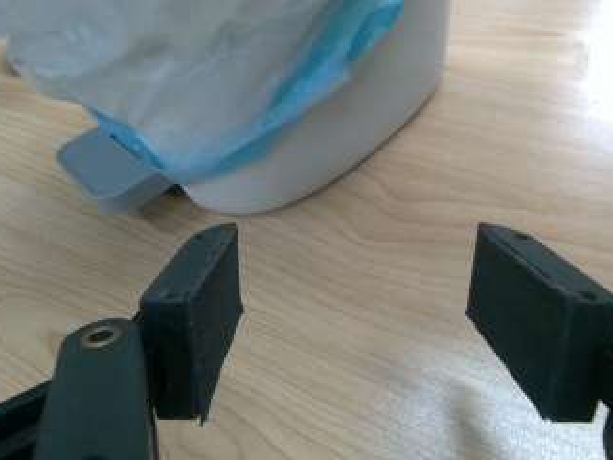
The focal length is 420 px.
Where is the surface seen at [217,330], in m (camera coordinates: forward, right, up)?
(0.082, -0.017, -0.020)

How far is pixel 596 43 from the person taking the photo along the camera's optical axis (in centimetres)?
23.0

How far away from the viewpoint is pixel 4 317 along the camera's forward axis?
0.19m

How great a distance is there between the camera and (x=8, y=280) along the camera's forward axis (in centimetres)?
20.3

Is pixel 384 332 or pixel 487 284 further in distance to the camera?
pixel 384 332

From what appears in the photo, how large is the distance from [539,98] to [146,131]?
18.9cm

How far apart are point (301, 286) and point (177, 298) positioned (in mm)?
100

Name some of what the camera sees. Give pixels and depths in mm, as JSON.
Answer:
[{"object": "translucent liner", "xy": [204, 66], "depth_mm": 127}, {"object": "grey pedal", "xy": [110, 173], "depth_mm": 190}]

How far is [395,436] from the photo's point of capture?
125 millimetres

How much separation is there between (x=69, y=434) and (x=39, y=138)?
0.30m

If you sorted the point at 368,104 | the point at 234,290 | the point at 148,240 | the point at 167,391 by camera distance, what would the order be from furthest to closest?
the point at 148,240 → the point at 368,104 → the point at 234,290 → the point at 167,391

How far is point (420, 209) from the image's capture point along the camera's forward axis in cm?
17.8

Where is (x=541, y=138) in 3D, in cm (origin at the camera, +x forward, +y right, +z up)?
(19.1, 11.0, 4.3)

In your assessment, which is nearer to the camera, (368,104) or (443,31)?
(368,104)

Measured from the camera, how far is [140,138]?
0.531 ft

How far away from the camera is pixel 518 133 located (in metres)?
0.20

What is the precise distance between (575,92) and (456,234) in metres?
0.11

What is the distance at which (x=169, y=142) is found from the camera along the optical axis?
15.4 centimetres
